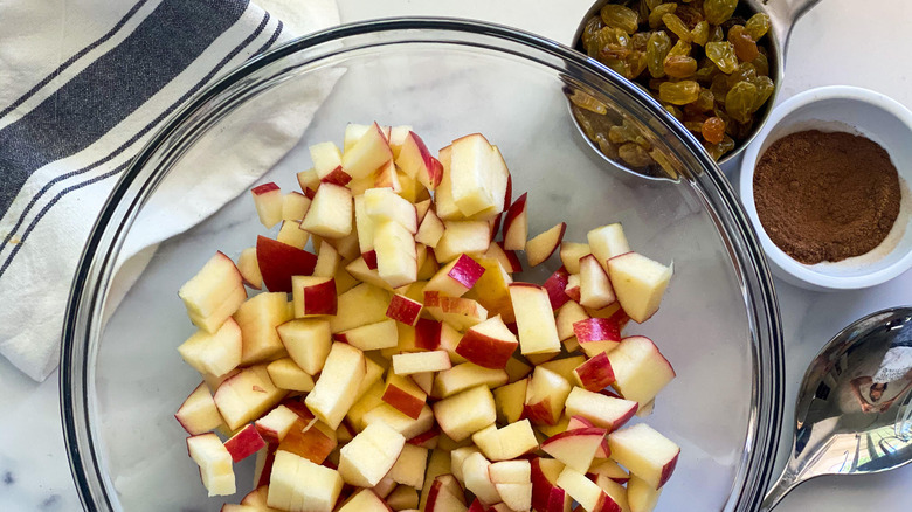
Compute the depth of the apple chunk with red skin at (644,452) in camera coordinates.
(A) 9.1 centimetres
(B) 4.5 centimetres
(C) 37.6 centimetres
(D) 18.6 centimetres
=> (C)
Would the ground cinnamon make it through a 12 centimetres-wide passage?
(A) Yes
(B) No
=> (A)
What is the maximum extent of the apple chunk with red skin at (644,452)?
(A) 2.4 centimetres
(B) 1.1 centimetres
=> (A)
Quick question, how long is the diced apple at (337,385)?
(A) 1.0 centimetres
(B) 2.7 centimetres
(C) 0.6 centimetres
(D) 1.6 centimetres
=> (B)
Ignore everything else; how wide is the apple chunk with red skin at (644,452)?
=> 1.6 centimetres.
